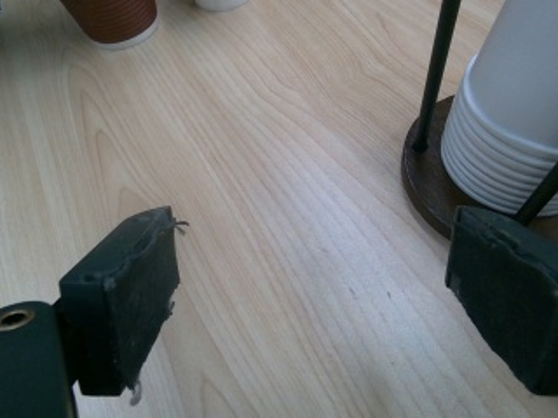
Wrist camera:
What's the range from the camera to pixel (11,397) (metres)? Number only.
0.049
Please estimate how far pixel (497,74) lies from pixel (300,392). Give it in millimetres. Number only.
153
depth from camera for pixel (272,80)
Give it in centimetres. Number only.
26.9
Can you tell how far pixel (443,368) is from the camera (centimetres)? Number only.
16.2
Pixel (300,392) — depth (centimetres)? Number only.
16.5
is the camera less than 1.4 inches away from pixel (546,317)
nope
